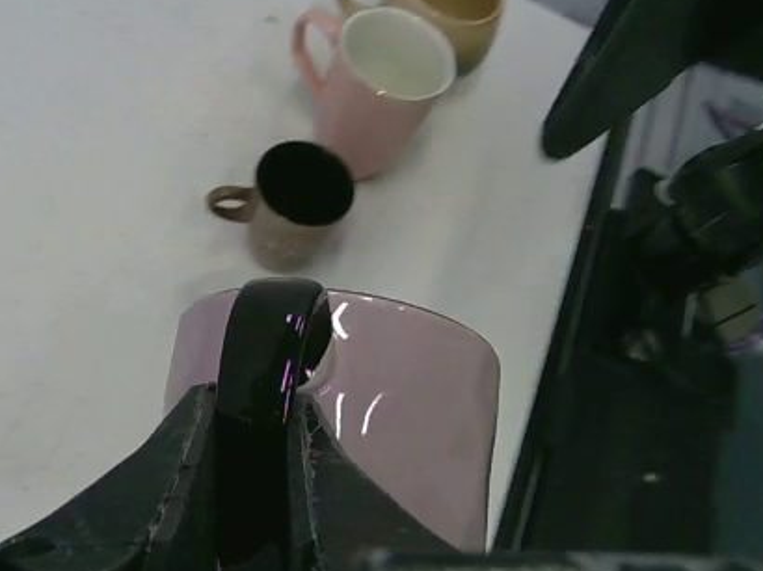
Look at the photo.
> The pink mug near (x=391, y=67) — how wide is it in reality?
10.0 cm
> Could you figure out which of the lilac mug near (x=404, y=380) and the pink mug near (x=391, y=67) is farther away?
the pink mug
